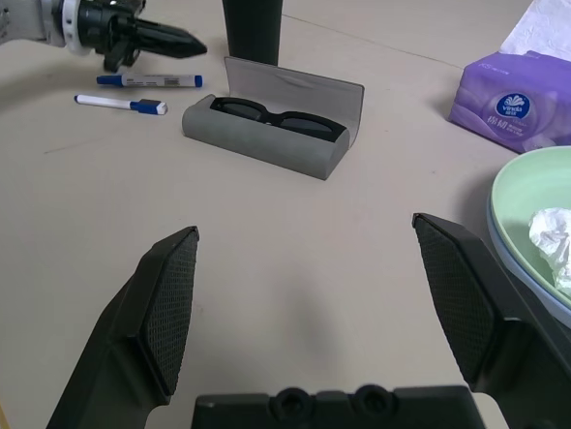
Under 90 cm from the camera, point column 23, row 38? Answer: Yes
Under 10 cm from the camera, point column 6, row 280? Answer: No
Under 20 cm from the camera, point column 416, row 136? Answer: No
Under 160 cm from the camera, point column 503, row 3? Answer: Yes
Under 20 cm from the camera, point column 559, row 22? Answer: No
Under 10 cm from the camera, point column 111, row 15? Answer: No
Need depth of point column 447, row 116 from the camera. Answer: About 42.2 cm
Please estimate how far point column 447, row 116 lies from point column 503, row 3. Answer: About 56.1 cm
